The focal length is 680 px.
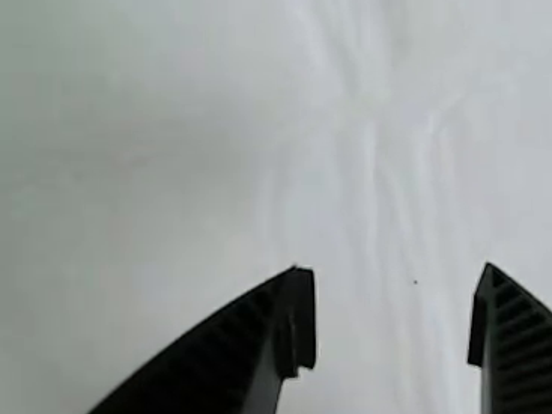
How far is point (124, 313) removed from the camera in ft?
0.788

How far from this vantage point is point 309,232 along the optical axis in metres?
0.218

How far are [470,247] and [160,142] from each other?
104 mm

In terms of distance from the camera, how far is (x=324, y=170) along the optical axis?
0.698 feet

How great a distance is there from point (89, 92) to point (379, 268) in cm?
10.9

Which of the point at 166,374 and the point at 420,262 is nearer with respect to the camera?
the point at 166,374

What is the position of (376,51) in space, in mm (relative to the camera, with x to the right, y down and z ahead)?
(30, -46, 201)

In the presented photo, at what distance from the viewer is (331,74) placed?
20.6 centimetres

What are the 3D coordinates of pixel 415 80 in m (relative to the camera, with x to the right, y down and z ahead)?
(0.042, -0.038, 0.200)

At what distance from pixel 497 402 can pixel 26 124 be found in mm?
188

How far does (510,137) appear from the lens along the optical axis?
0.197 meters

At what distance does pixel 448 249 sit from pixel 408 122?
41 mm

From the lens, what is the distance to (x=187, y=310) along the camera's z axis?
23.4cm

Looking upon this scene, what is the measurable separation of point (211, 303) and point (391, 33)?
0.105 meters

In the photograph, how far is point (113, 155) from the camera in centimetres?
22.9

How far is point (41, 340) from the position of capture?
0.820 feet

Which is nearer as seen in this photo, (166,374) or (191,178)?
(166,374)

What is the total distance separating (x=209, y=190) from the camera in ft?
0.733

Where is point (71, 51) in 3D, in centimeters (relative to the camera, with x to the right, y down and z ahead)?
(-6.5, -5.0, 22.4)
